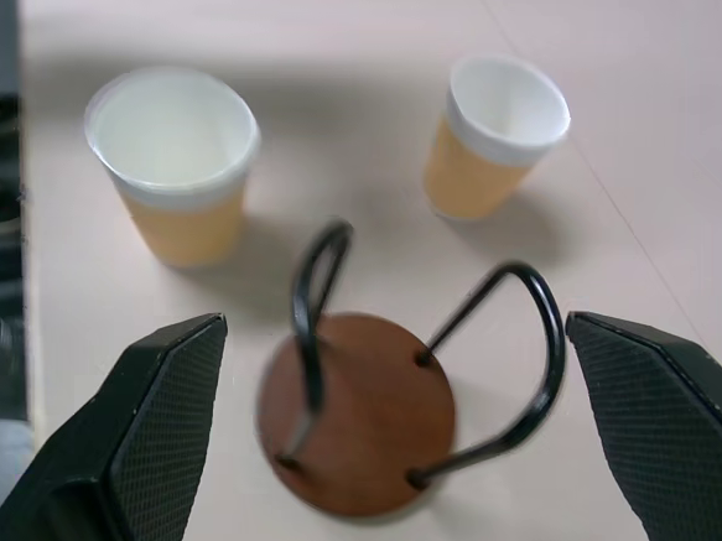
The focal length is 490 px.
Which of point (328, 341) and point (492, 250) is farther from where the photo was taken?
point (492, 250)

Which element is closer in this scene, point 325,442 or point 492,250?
point 325,442

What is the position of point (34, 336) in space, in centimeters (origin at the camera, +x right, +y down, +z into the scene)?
(-16.9, 3.4, 24.4)

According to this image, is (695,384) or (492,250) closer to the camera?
(695,384)

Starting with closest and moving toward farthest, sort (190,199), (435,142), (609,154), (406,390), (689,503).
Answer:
1. (689,503)
2. (190,199)
3. (406,390)
4. (435,142)
5. (609,154)

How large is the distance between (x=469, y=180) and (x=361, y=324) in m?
0.11

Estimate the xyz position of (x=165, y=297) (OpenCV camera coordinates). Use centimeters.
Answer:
(-11.0, 1.5, 27.1)

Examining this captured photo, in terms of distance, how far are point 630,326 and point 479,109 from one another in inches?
9.98

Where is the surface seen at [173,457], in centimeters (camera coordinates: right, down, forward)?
(-2.8, 2.8, 7.2)

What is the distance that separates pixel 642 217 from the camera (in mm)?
384

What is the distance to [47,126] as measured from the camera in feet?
1.00

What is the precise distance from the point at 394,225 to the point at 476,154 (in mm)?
74

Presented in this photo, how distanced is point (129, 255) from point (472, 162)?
20.8 cm

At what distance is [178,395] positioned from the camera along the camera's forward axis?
75mm

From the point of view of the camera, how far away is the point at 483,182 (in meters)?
0.30

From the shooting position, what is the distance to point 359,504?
0.768 ft

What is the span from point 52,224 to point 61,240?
0.01 metres

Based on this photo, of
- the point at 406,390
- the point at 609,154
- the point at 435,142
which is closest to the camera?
the point at 406,390

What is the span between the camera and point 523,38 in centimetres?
47.2

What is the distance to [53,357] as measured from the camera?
242 mm

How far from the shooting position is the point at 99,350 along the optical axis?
0.816 feet

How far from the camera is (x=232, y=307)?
10.89 inches

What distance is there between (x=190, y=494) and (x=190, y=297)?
207mm
